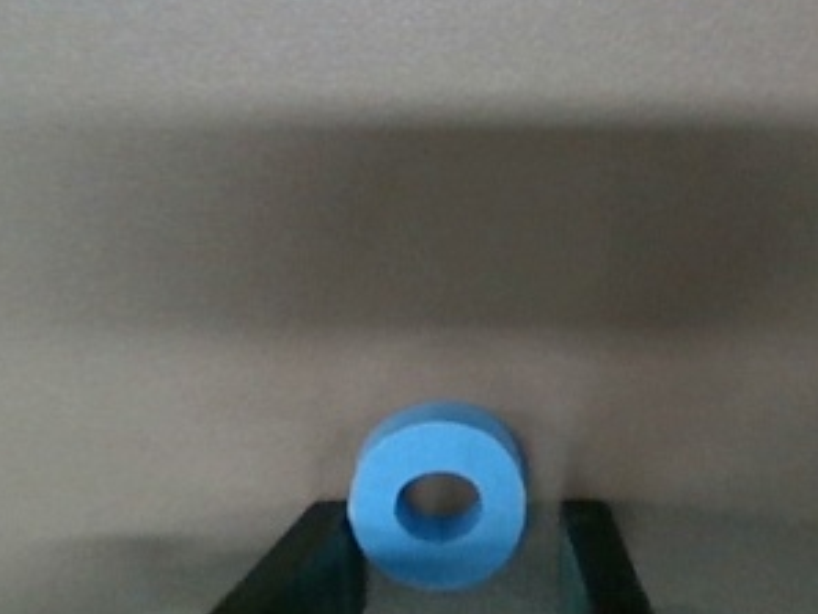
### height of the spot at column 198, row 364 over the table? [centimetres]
0.0 cm

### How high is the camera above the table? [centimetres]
14.5 cm

